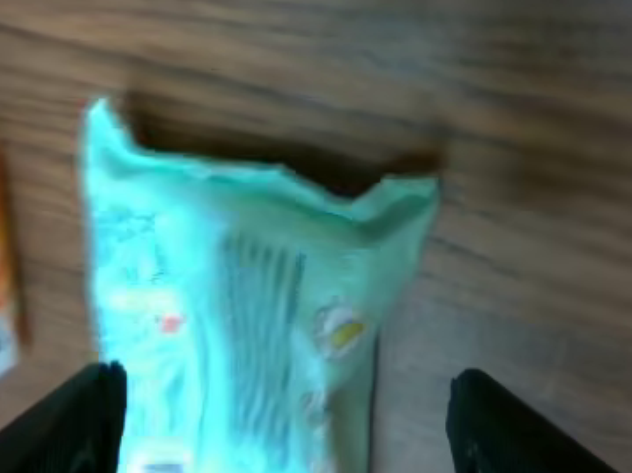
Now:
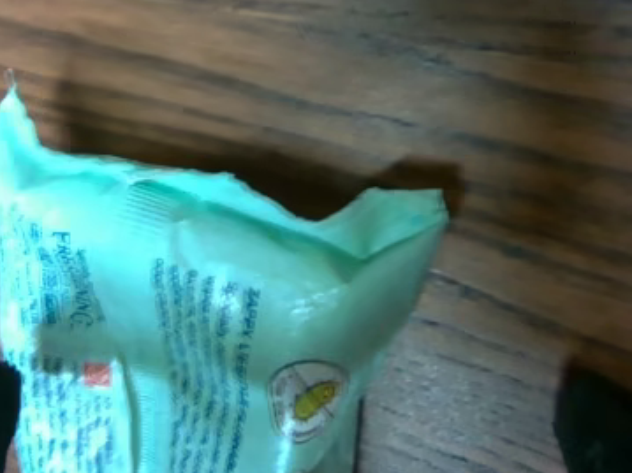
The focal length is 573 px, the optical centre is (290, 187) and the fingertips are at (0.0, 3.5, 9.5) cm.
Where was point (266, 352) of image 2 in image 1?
[308, 301]
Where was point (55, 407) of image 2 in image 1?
[136, 350]
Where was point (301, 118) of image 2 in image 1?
[325, 118]
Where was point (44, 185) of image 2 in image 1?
[132, 179]
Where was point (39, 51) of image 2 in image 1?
[106, 68]
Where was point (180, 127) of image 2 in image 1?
[226, 127]
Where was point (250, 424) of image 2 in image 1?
[297, 354]
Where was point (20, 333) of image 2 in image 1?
[106, 295]
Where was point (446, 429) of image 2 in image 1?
[441, 353]
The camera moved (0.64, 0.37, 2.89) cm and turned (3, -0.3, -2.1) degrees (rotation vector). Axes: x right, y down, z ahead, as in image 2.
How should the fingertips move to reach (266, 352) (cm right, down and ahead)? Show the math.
In image 1: (308, 301)
Lens distortion: small
Corrected for the turn = (308, 301) rotated by (-3, 0.3, 2.1) degrees = (306, 333)
Shift in x = 306 - 266 = 40 px
Pixels from centre = 306 - 290 = 16 px
Depth = (focal length · move right - pixels from centre · move ahead) / shift = (573 · 0.64 - 16 · 2.89) / 40 = (366.72 - 46.24) / 40 = 320.48 / 40 = 8.0 cm
Right of the camera = (x - centre x) · depth / focal length = (266 - 290) · 8.0 / 573 = -0.3 cm
Down from the camera = (y - centre y) · depth / focal length = (352 - 187) · 8.0 / 573 = 2.3 cm
From the fingertips = (right, down, depth) - fingertips = (-0.3, 2.3, 8.0) - (0.0, 3.5, 9.5) = (-0.3, -1.2, -1.5) cm
Is that point where the fingertips would close? maybe
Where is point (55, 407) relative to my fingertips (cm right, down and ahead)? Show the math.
In image 1: (136, 350)
Lens distortion: small
Corrected for the turn = (136, 350) rotated by (-3, 0.3, 2.1) degrees = (130, 377)
Shift in x = 130 - 55 = 75 px
Pixels from centre = 130 - 290 = -160 px
Depth = (focal length · move right - pixels from centre · move ahead) / shift = (573 · 0.64 - (-160) · 2.89) / 75 = (366.72 - (-462.4)) / 75 = 829.12 / 75 = 11.1 cm
Right of the camera = (x - centre x) · depth / focal length = (55 - 290) · 11.1 / 573 = -4.6 cm
Down from the camera = (y - centre y) · depth / focal length = (407 - 187) · 11.1 / 573 = 4.3 cm
From the fingertips = (right, down, depth) - fingertips = (-4.6, 4.3, 11.1) - (0.0, 3.5, 9.5) = (-4.6, 0.8, 1.6) cm
Is that point where the fingertips would close? maybe
